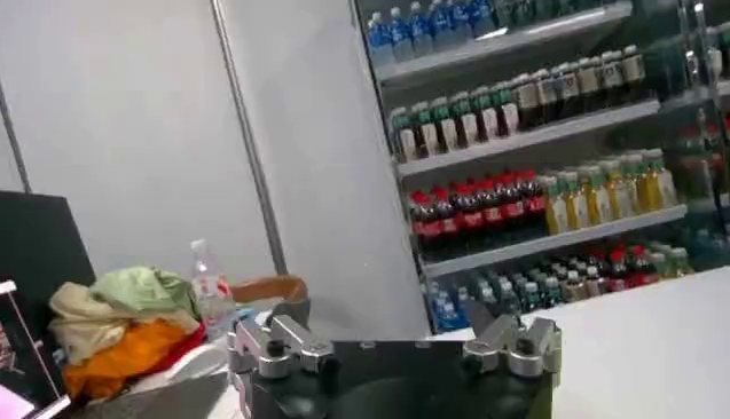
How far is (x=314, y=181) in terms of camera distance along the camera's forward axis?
1876 mm

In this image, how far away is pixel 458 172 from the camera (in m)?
1.617

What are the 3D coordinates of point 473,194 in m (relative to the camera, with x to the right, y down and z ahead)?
(0.377, -0.053, 1.311)

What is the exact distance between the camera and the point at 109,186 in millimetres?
1928

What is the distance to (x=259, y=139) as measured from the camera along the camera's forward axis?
6.190 ft

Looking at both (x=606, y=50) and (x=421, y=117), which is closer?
(x=421, y=117)

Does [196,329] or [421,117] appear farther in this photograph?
[421,117]

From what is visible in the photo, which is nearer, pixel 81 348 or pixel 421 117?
pixel 81 348

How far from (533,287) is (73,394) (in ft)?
4.111

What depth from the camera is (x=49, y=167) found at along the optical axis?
76.28 inches

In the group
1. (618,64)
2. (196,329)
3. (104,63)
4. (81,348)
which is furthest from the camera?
(104,63)

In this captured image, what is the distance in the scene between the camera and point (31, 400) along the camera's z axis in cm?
54.5

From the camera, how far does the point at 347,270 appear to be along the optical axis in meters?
1.889

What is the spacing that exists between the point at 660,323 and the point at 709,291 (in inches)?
4.39

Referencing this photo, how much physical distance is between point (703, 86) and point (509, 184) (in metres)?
0.624

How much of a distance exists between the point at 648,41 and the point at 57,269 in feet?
5.856

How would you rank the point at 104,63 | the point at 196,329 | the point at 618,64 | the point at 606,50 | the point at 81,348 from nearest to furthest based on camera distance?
the point at 81,348 < the point at 196,329 < the point at 618,64 < the point at 606,50 < the point at 104,63

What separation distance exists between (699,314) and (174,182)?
6.627 ft

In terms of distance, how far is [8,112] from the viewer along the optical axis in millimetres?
1928

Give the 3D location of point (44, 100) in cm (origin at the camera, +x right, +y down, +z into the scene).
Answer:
(-163.5, -55.7, 192.1)

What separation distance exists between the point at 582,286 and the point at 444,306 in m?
0.466

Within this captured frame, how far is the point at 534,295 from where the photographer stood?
127.7cm

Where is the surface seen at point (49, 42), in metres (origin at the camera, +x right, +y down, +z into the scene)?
(-1.586, -0.838, 1.904)
